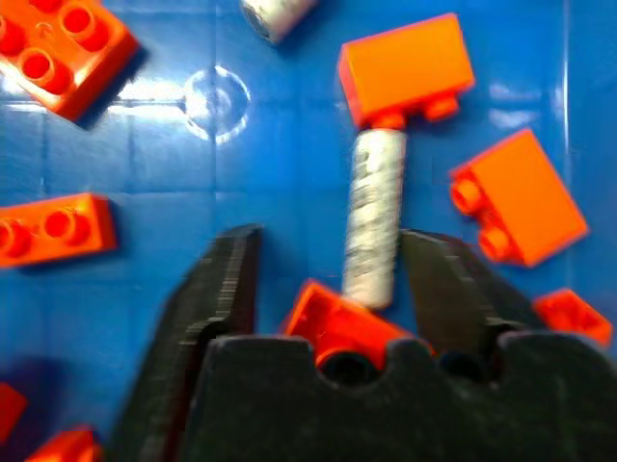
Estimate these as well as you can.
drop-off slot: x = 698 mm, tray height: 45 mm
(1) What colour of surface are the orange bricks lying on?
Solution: The orange bricks are lying on a blue surface.
(2) So how far away from us is the orange block at [337, 317] in this picture? I need it in inches.
Solution: 3.9 inches
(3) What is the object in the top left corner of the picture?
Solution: An orange toy building brick
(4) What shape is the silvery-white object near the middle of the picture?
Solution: It is a long, thin cylinder.
(5) Need the closer of the spot at pixel [104, 30] and the spot at pixel [278, 362] to the camera.
Solution: The spot at pixel [278, 362]
(6) How far off is the spot at pixel [273, 329] from whoever took this picture? I need it in inches.
Solution: 4.2 inches
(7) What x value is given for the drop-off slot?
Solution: 698 mm
(8) By how much does the camera's distance to the spot at pixel [559, 268] exceed its distance to the spot at pixel [281, 390]? I need it in inches.
Solution: 2.3 inches
